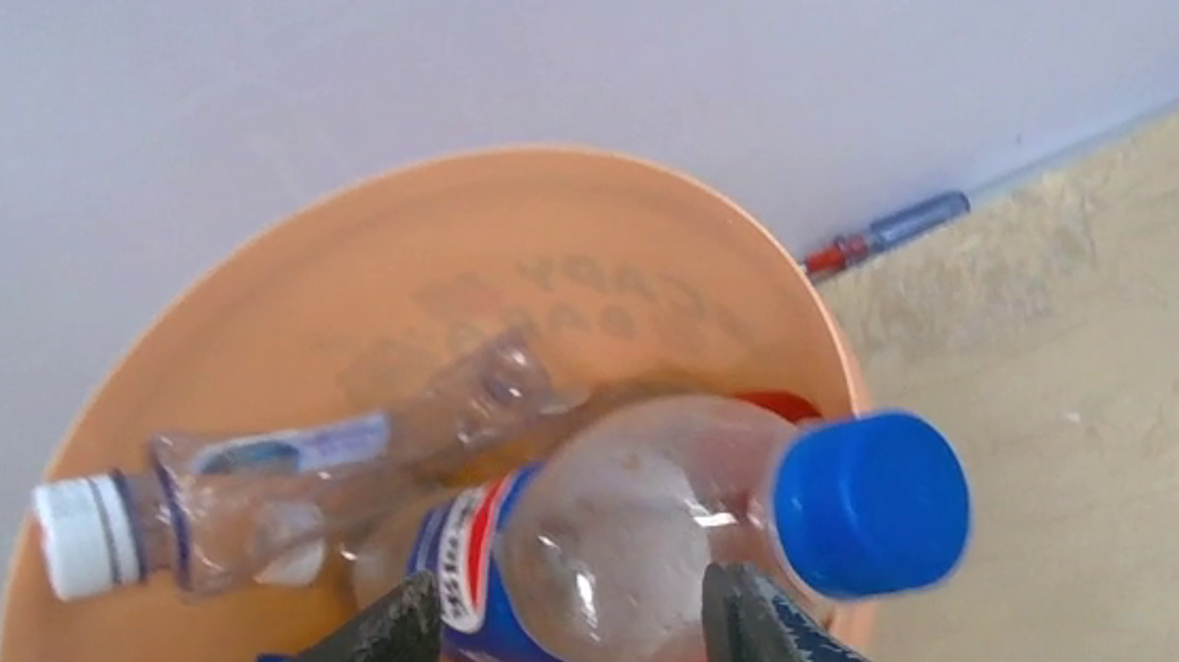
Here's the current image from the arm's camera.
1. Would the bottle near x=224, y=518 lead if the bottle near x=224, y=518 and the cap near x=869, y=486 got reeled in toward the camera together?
no
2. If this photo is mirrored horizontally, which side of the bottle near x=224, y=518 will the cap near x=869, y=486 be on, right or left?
left
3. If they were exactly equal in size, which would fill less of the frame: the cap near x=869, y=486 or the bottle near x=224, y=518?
the bottle
